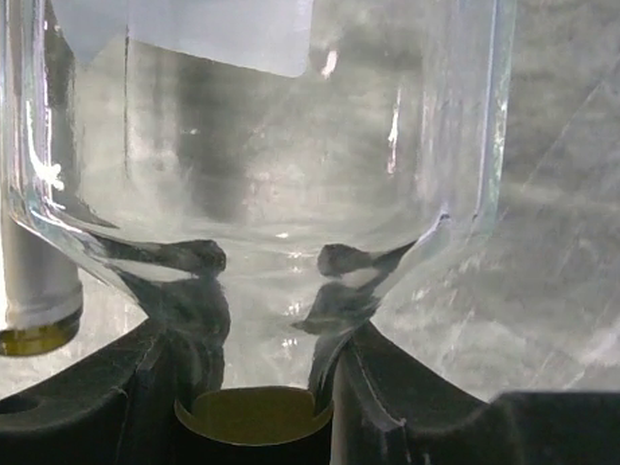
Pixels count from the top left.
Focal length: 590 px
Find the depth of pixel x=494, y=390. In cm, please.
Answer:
19.5 centimetres
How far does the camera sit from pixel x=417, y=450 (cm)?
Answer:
4.5 centimetres
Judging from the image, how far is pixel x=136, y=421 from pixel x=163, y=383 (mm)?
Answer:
16 millimetres
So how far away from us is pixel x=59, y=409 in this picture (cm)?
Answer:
6.9 centimetres
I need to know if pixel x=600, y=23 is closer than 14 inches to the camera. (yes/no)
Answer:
yes
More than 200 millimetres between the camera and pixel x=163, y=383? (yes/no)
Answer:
no
